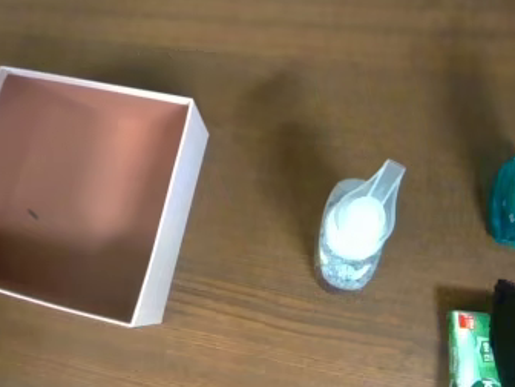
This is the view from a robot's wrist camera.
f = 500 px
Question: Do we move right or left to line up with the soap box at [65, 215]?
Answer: Left.

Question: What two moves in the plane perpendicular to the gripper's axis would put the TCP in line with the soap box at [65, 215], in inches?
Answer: Left 6.0 inches and down 8.3 inches.

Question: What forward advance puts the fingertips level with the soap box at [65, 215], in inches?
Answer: 14.0 inches.

